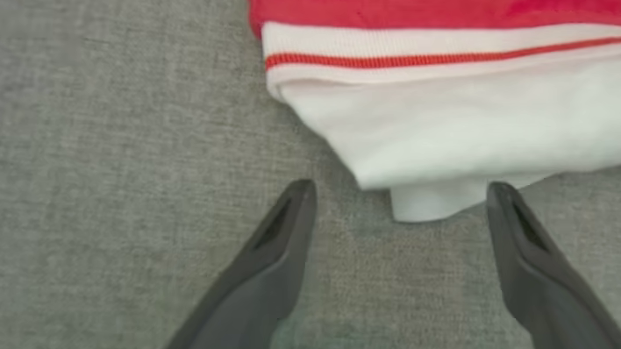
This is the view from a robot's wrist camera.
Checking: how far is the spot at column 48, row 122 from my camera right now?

11.5 cm.

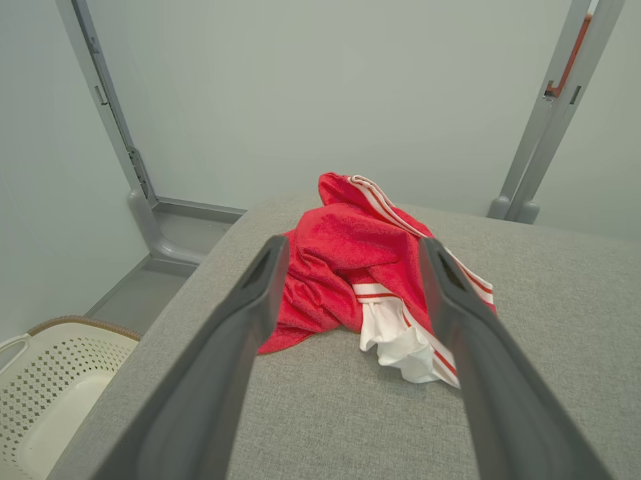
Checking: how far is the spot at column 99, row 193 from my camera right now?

66.4 cm.

